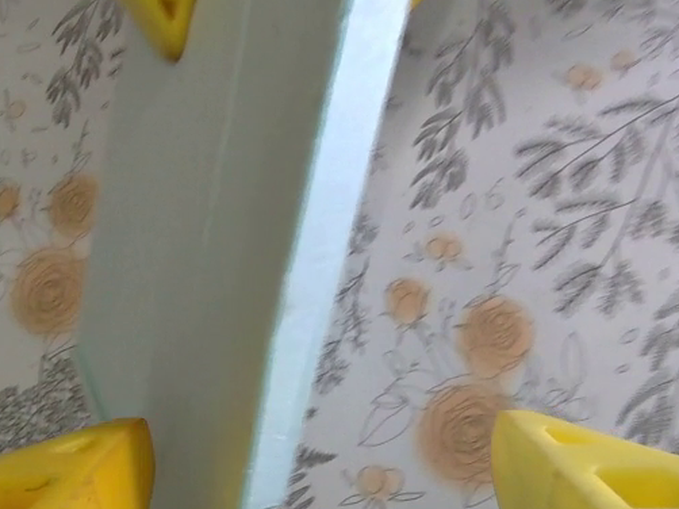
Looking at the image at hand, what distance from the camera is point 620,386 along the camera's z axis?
0.211 m

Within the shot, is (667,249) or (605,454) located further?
(667,249)

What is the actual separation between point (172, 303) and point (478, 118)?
0.175 meters

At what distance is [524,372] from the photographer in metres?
0.215

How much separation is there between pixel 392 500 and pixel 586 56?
0.208 metres

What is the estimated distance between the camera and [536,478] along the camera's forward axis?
77mm

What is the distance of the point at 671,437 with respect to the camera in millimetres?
207

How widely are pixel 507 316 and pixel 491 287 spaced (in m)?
0.013

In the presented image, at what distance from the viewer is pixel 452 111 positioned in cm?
23.9

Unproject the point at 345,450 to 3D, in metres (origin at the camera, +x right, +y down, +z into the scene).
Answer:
(0.002, 0.079, 0.214)

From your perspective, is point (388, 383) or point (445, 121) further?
point (445, 121)

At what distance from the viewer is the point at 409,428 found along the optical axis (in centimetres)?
21.4

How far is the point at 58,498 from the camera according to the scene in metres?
0.064

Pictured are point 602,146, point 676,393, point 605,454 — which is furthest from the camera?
point 602,146

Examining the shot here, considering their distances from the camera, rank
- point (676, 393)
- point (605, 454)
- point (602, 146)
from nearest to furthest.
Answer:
point (605, 454), point (676, 393), point (602, 146)

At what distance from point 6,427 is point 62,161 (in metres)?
0.126

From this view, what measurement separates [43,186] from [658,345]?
28.1 centimetres

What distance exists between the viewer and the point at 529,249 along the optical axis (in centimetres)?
22.5

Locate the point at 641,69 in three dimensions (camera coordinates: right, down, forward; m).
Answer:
(0.133, -0.081, 0.236)

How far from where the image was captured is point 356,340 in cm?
22.3

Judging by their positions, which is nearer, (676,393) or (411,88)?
(676,393)

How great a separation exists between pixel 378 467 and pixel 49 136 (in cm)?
21.9

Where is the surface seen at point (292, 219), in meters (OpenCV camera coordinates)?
(-0.007, -0.005, 0.077)
